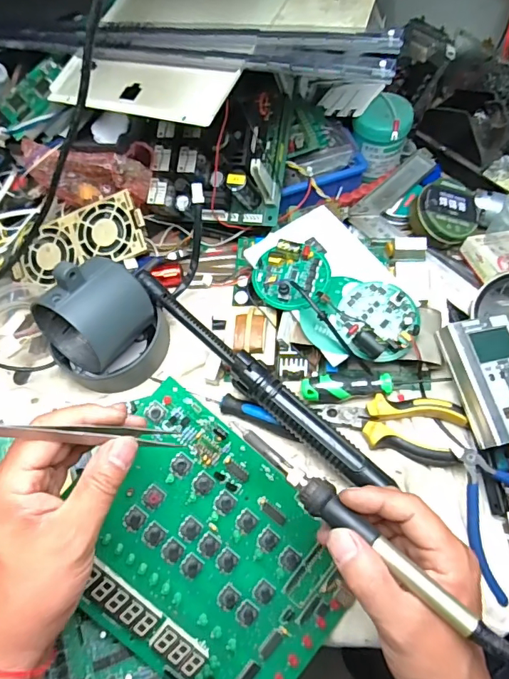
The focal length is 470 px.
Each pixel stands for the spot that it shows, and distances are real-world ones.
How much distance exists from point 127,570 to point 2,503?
12.7 cm

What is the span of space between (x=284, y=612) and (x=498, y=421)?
21.8cm

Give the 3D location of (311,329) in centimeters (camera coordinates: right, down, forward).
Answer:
(5.1, -0.9, 42.1)

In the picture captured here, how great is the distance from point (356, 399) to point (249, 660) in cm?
21.7

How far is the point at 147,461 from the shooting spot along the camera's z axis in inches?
13.65

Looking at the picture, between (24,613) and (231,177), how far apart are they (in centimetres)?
36.4

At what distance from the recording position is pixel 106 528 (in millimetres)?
337

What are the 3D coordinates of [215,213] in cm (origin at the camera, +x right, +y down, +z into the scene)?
(-4.0, -13.0, 48.6)

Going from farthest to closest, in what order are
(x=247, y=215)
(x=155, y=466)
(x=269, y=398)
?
(x=247, y=215)
(x=269, y=398)
(x=155, y=466)

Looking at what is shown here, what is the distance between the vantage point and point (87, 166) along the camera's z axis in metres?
0.463

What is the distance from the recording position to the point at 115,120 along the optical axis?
1.483ft

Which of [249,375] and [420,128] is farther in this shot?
[420,128]

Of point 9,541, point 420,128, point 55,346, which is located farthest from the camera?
point 420,128

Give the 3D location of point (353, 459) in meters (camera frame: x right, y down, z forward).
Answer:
(0.079, 0.095, 0.374)

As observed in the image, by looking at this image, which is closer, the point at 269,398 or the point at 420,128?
the point at 269,398

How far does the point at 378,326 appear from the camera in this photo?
41.4 centimetres

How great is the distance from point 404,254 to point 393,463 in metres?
0.204

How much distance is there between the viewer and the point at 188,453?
1.152 ft

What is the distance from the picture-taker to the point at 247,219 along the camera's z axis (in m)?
0.484

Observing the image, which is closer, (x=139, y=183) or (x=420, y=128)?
(x=139, y=183)

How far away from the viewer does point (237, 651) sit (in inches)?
13.51

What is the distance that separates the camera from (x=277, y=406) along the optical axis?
1.294 feet

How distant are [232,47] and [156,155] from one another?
126 millimetres
